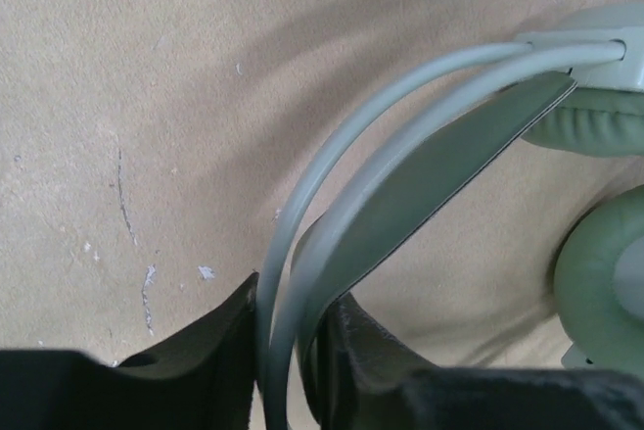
Question: Must the jaws be moved left so they line up with the ear cup at pixel (632, 234)? Write 1 for yes and 0 for no.
Answer: 0

Question: what depth is the ear cup at pixel (632, 234) at
Round it. Answer in a sentence.
Answer: The range from the camera to the ear cup at pixel (632, 234) is 20cm.

